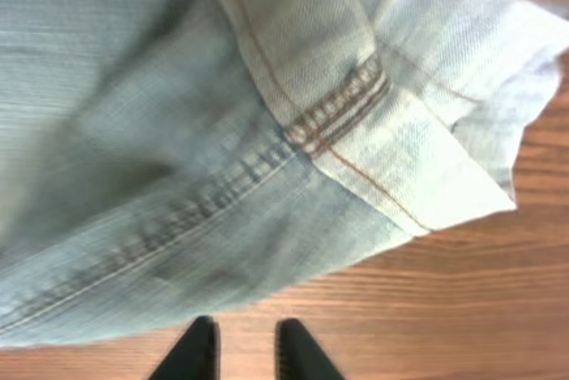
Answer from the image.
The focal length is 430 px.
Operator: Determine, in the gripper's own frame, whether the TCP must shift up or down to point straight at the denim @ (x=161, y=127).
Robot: up
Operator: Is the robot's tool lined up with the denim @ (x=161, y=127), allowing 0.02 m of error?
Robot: no
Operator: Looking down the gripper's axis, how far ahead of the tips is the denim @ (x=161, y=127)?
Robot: 8.4 cm
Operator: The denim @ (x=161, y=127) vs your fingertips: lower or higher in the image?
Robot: higher
